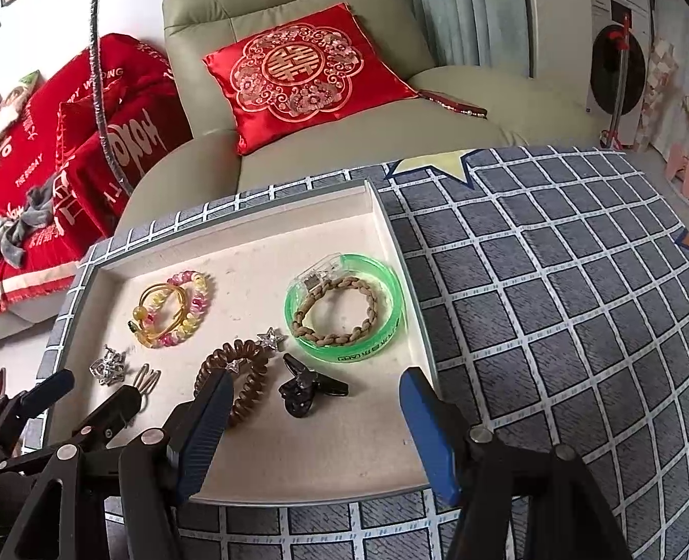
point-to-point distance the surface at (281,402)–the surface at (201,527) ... 10 centimeters
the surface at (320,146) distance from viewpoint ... 54 centimeters
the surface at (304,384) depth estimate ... 16 centimeters
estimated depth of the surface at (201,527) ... 13 centimeters
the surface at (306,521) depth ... 13 centimeters
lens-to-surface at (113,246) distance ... 33 centimeters
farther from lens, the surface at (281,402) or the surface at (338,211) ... the surface at (338,211)
